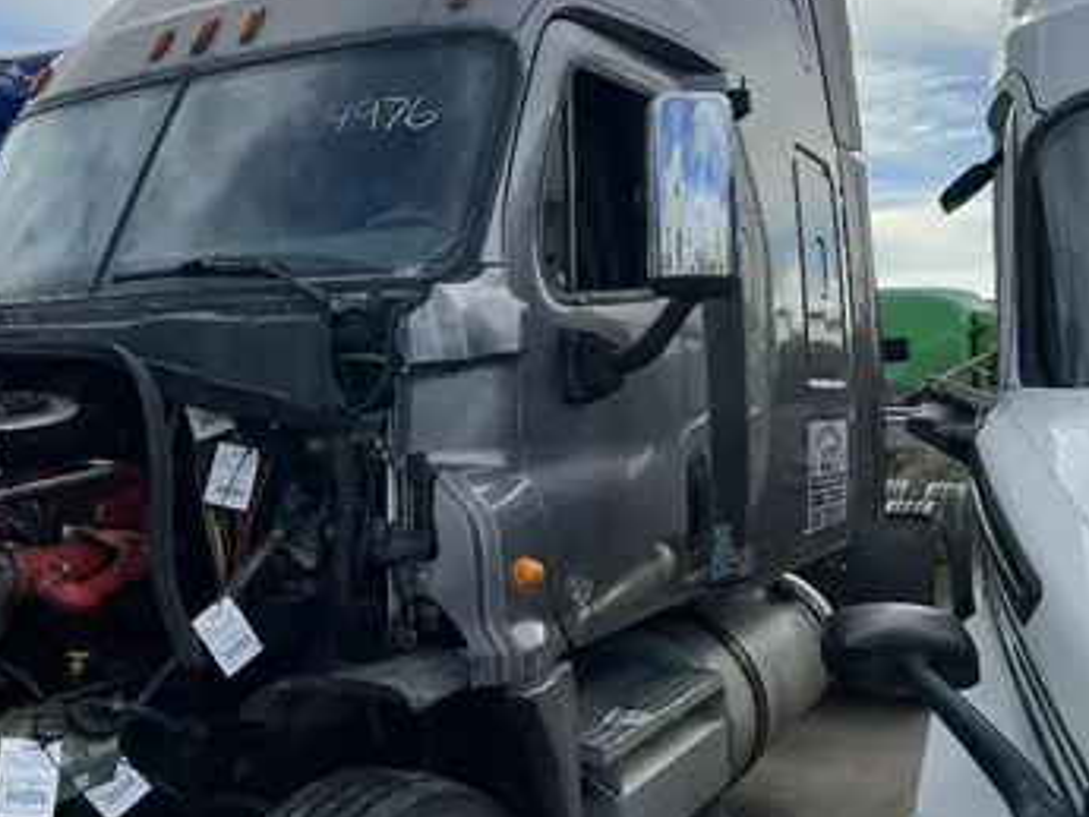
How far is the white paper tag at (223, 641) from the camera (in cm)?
344.3
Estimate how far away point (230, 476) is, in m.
3.611
